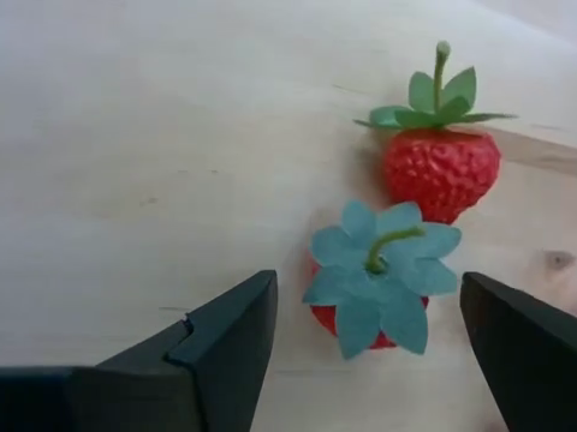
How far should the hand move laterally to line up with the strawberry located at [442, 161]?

Right 0.019 meters.

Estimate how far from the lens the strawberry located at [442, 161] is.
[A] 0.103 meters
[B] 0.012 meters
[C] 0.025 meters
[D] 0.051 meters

[A]

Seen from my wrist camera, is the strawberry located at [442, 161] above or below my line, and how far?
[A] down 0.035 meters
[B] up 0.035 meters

[B]

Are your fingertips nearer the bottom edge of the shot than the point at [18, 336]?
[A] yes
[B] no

[B]

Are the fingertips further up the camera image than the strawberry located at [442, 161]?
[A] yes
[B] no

[B]

